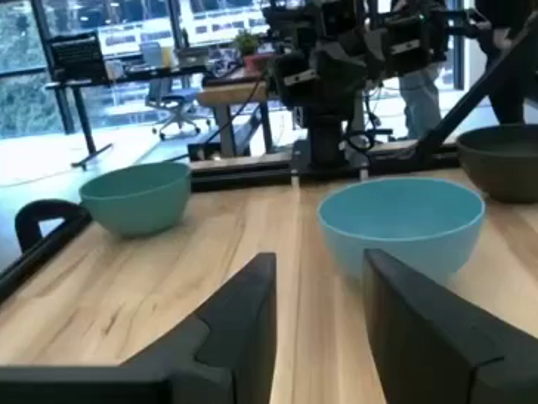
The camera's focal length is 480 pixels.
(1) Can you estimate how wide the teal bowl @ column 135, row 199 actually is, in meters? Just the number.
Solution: 0.135
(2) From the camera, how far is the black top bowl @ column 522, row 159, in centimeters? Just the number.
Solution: 53.7
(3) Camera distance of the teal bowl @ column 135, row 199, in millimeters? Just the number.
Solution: 603
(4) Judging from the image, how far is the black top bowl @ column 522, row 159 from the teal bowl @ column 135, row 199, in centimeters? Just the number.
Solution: 46.2
